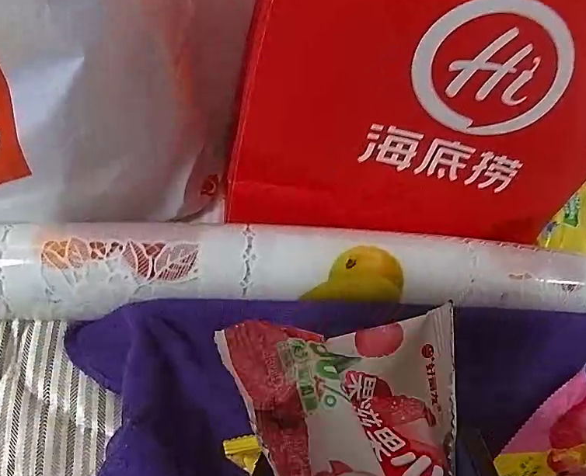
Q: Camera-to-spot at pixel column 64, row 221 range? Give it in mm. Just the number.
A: 220
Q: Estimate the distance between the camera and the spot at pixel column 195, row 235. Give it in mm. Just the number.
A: 223
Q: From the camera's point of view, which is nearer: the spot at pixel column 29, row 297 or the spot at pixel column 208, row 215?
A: spot at pixel column 29, row 297
